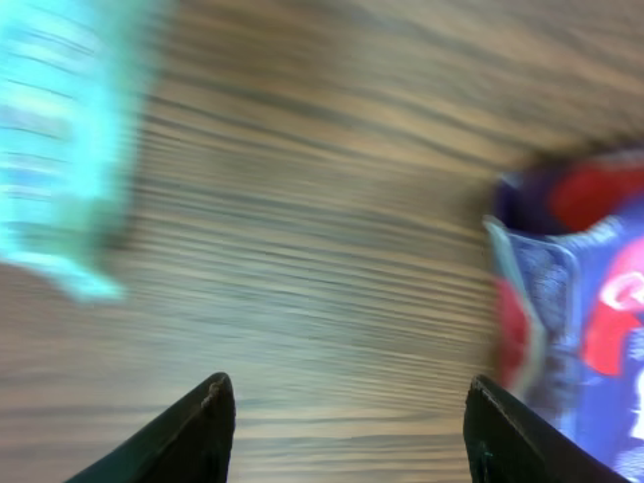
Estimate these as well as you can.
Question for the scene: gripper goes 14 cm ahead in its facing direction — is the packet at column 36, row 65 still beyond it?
No.
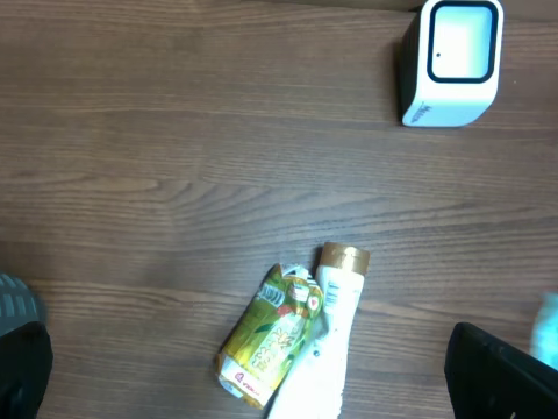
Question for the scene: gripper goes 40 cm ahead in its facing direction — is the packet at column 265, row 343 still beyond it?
No.
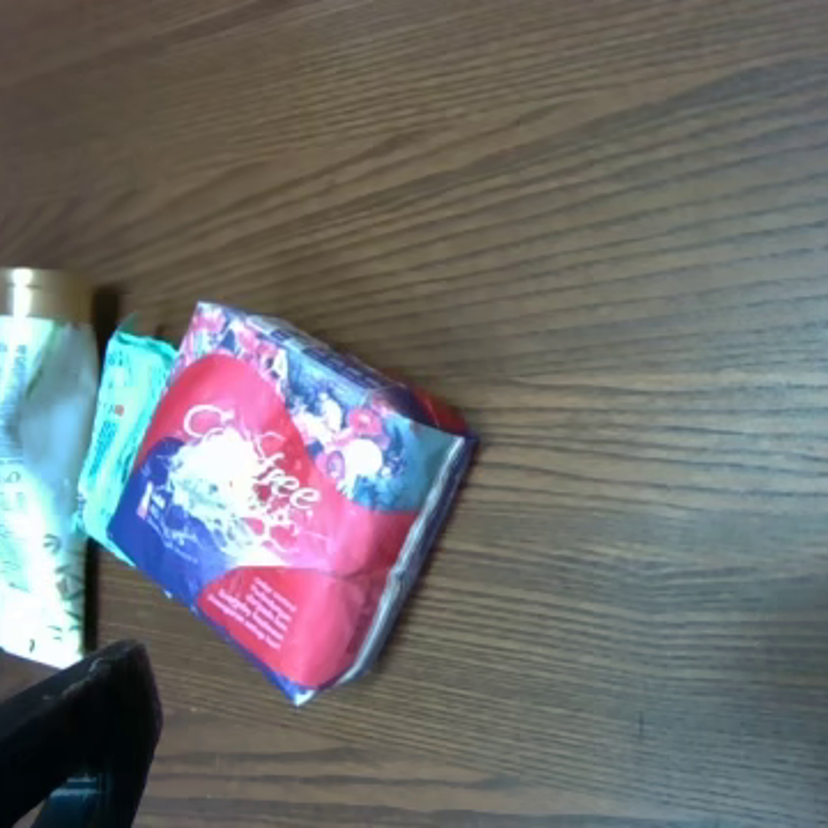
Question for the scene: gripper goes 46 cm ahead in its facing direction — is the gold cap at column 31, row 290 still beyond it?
No.
